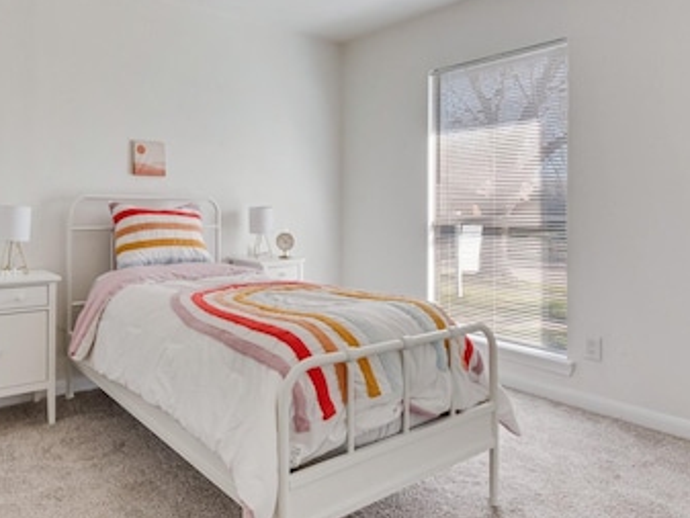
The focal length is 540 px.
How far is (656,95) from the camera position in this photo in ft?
10.4

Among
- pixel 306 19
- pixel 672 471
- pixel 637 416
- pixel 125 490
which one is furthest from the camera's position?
pixel 306 19

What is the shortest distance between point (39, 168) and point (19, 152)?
0.15 m

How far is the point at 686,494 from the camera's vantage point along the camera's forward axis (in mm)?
2577

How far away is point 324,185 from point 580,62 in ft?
6.83

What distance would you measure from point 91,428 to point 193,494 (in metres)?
0.90

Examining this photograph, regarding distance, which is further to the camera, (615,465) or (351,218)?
(351,218)

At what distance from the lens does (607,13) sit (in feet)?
10.8

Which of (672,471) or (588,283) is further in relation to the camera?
(588,283)

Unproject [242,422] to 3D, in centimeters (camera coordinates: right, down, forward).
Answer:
(-33, 49, 166)

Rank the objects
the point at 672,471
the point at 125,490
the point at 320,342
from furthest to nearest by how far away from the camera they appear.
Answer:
the point at 672,471 → the point at 125,490 → the point at 320,342

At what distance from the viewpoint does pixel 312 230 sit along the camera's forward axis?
462 cm

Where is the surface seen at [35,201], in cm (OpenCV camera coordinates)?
(-186, -34, 292)

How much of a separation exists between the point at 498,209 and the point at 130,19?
278 centimetres

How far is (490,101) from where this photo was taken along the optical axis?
386 centimetres

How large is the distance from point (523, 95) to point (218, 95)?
208 cm

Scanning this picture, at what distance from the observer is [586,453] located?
290cm

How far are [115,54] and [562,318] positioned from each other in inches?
128

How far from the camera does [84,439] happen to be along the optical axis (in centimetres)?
257

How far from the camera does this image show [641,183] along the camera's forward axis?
325cm

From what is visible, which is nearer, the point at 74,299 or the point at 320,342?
the point at 320,342

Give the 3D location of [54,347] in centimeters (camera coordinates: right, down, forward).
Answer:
(-155, 47, 266)

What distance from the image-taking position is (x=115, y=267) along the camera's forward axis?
3.19m
